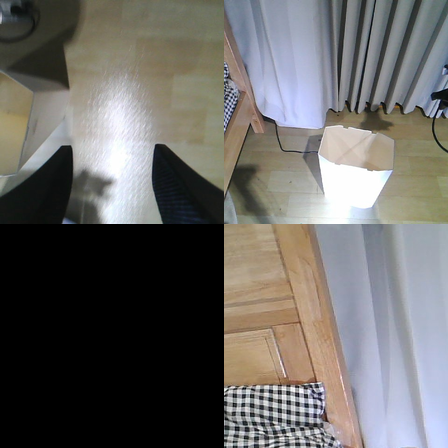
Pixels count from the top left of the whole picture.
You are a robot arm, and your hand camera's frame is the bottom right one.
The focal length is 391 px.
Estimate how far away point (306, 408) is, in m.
0.899
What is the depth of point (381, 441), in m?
1.063
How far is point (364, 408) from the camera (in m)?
1.035
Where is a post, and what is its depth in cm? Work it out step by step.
Position in the image: (318, 325)
Opposite edges: (309, 356), (340, 349)
Apparent size = √((340 - 309)² + (356 - 349)²) = 32 px
Actual size ≈ 7.1 cm
Distance from the camera = focal length · actual size / apparent size = 391 · 7.1 / 32 = 86.8 cm
